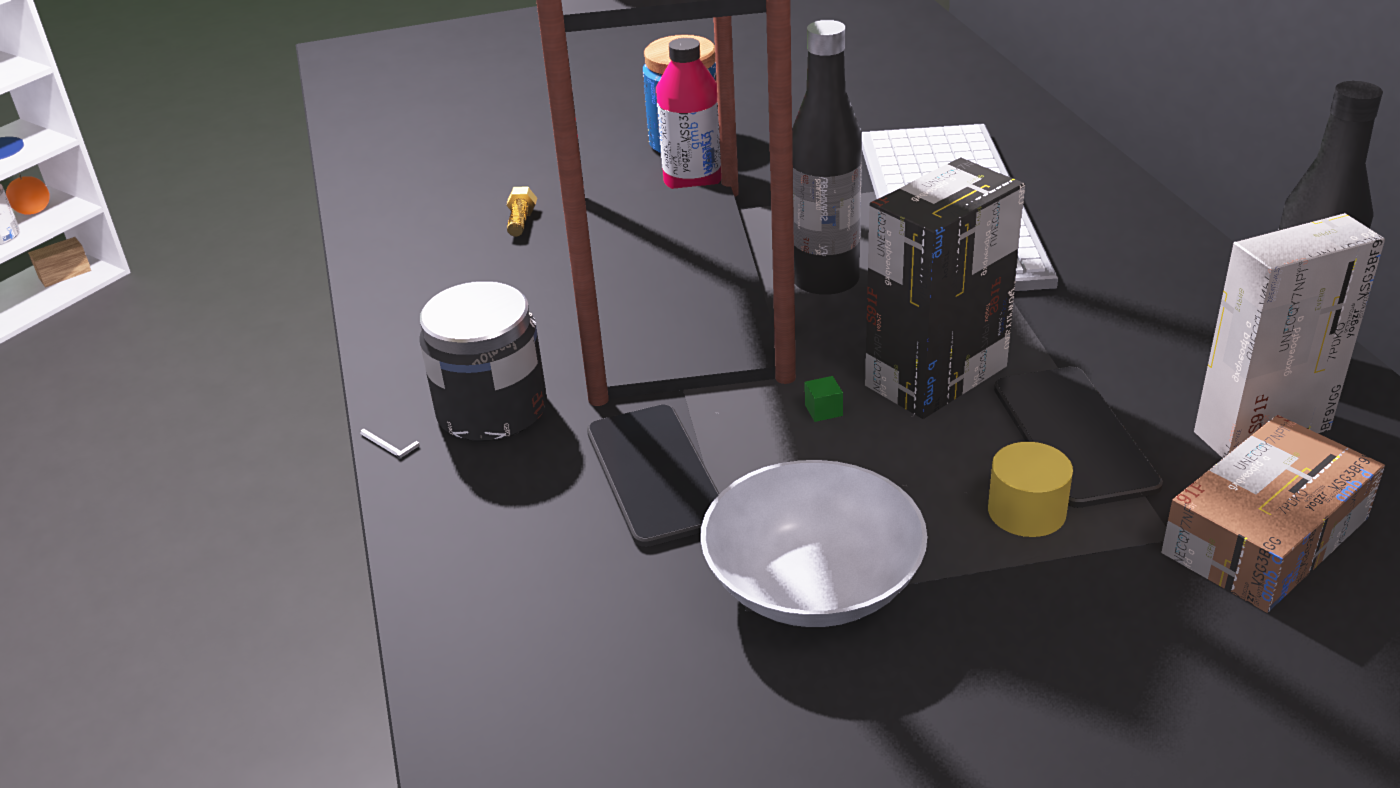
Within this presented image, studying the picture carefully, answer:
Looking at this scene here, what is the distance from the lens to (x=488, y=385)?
100.6cm

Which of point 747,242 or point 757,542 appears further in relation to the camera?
point 747,242

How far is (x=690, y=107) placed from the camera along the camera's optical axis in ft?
4.241

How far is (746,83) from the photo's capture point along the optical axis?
5.075ft

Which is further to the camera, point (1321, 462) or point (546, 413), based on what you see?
point (546, 413)

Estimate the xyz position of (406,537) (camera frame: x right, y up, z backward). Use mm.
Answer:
(-209, -102, -960)

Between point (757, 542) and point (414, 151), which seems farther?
point (414, 151)

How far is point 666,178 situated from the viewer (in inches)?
53.34

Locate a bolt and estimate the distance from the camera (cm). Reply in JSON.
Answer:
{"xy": [520, 209], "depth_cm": 129.7}

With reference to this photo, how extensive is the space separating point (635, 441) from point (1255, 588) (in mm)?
441

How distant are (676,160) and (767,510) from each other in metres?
0.510

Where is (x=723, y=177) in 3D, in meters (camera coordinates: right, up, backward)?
(0.023, 0.212, -1.322)

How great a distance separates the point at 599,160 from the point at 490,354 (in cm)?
47.2

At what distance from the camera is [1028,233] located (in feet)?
3.982

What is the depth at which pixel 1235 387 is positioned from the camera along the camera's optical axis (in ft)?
3.102

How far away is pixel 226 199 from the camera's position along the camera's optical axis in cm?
287.1

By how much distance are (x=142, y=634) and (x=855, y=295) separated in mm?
1202

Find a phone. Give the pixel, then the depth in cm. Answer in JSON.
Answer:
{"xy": [653, 473], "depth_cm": 98.8}

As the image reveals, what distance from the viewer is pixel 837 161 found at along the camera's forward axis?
1106 millimetres
